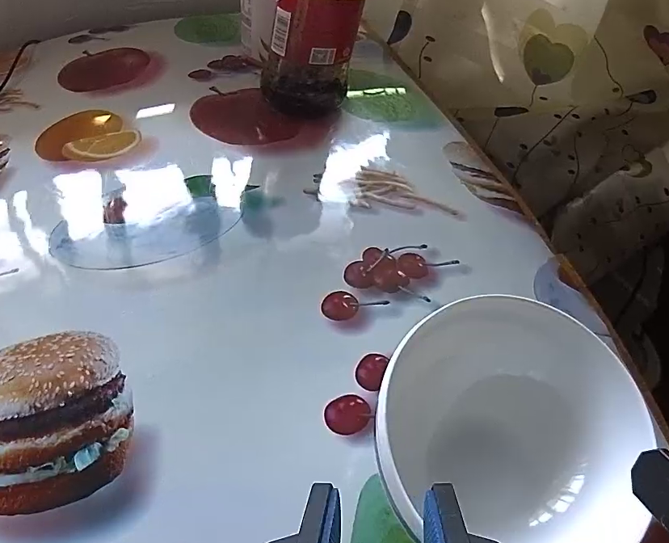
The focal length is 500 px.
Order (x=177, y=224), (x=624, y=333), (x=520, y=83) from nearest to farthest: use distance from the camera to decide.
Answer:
(x=177, y=224), (x=520, y=83), (x=624, y=333)

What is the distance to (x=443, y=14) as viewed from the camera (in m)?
0.45

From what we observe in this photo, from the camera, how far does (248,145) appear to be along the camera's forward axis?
1.052 feet

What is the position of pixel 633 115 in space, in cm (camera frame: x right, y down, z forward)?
(31.5, -18.8, 45.6)

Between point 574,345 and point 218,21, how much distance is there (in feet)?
1.53

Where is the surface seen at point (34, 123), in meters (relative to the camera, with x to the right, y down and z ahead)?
(-0.226, -0.123, 0.316)

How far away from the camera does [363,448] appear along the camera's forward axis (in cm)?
19.9

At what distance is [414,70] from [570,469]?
0.43 m

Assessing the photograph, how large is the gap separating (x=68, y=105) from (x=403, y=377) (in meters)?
0.34

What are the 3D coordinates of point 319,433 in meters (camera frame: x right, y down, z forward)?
(-0.007, 0.067, 0.200)

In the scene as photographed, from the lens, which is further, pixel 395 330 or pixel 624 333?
pixel 624 333

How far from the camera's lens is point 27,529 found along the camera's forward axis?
0.493 ft

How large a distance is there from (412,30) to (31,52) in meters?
0.39

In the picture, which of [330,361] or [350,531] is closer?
[350,531]

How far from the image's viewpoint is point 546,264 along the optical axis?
0.952 feet

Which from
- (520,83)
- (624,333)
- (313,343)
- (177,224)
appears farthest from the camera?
(624,333)

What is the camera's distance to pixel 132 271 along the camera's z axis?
24.0 centimetres

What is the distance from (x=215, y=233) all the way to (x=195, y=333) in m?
0.07

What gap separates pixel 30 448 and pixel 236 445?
0.09 m

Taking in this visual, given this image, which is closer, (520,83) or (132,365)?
(132,365)

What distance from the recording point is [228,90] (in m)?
0.37

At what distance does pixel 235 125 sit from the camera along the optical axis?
0.34 metres

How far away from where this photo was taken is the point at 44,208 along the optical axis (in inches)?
10.26
